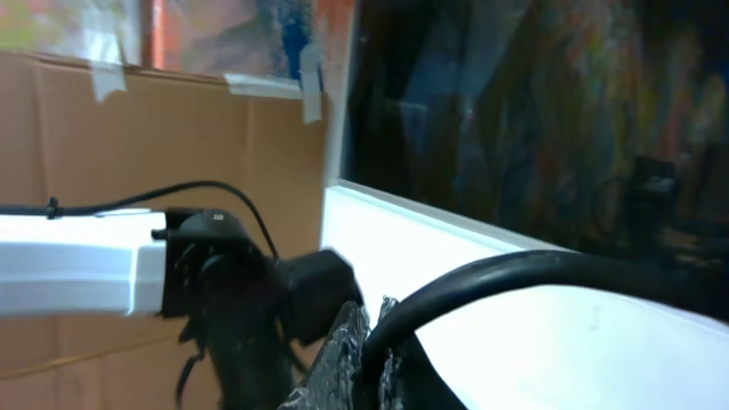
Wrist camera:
I need to know: is the spot at pixel (23, 284) nearer the camera than the spot at pixel (507, 329) is? yes
Compute the norm of the vector from the spot at pixel (507, 329) to the spot at pixel (26, 76). Measure in centimeters. Digits only. 93.3
Taking depth into account, what's the distance between the spot at pixel (181, 253) and the spot at pixel (411, 133)? Measure in centimeters. Digits only. 74.9
Less than 100 cm from the camera: is that where the spot at pixel (26, 76) is? yes
